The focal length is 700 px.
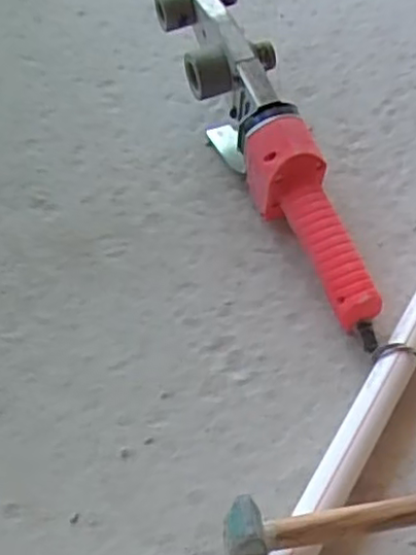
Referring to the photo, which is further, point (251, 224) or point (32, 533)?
point (251, 224)

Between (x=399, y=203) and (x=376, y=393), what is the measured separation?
192mm

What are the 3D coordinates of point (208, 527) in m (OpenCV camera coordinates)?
(0.000, 0.163, 0.450)

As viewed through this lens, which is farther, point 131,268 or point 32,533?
point 131,268

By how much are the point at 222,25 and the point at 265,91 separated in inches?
3.13

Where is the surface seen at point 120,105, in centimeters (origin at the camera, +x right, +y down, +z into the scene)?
(-8.4, -16.6, 68.3)

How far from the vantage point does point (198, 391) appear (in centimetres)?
50.3

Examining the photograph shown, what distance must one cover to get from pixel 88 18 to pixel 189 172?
0.829ft

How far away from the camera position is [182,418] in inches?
19.39

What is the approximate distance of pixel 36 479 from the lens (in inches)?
18.74

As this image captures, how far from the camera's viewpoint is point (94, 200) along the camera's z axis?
2.018 ft

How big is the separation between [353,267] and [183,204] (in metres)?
0.170

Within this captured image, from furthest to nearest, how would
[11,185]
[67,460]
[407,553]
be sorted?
[11,185]
[67,460]
[407,553]

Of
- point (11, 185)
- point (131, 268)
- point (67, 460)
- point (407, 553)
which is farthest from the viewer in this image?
point (11, 185)

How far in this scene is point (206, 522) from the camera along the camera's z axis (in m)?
0.452

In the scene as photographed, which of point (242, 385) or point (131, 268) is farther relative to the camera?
point (131, 268)

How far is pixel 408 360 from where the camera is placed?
477mm

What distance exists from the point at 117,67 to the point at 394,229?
1.078 ft

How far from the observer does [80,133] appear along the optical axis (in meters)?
0.664

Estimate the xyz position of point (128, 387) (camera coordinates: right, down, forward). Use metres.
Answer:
(-0.058, 0.081, 0.508)

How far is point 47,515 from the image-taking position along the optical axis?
46.1 centimetres

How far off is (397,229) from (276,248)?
10.2 cm

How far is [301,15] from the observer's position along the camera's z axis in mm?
736
